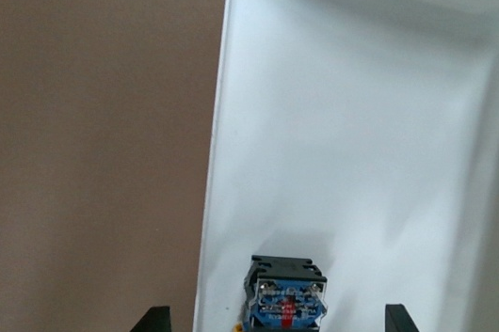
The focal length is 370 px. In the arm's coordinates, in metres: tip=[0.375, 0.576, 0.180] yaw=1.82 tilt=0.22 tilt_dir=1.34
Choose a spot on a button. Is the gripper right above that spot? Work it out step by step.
Button: pixel (282, 310)
Spot straight below the gripper: (272, 291)
Offset right in the image ≈ 0.005 m
Offset up in the image ≈ -0.012 m
Image right, in the arm's axes = (cos(yaw), sin(yaw)) = (cos(1.82), sin(1.82)) = (-0.247, 0.969)
Image up, in the arm's axes = (-sin(yaw), cos(yaw)) = (-0.969, -0.247)
Move = offset right × image right + offset up × image up = 0.005 × (-0.247, 0.969) + (-0.012) × (-0.969, -0.247) = (0.010, 0.008) m
Target = tip + move = (0.375, 0.576) + (0.010, 0.008) = (0.385, 0.584) m
Length of the move = √(0.010² + 0.008²) = 0.013 m
Lined up (within 0.02 m)? 0.013 < 0.02, so yes
